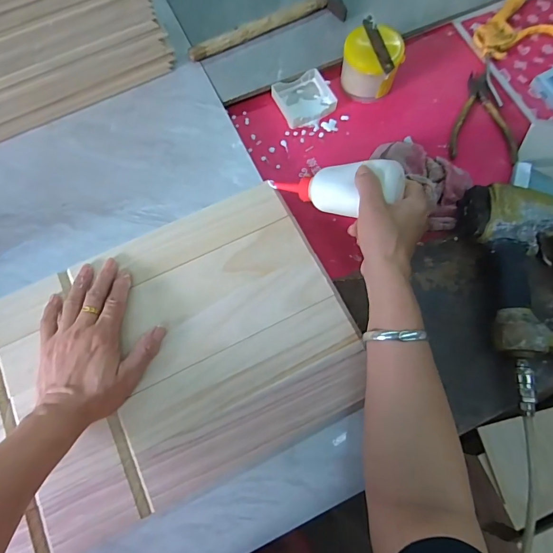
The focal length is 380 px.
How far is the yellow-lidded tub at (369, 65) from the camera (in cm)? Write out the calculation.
Edges: (366, 18), (366, 101)
Physical size across the view ≈ 11.8 cm
Size in pixels = 101 − 18 = 83 px
Distance = focal length × physical size / size in pixels = 380 × 11.8 / 83 = 54.0 cm
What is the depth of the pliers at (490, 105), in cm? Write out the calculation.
Edges: (471, 73), (513, 164)
Physical size across the view ≈ 14.2 cm
Size in pixels = √((513 − 471)² + (164 − 73)²) = 100 px
Distance = focal length × physical size / size in pixels = 380 × 14.2 / 100 = 54.0 cm
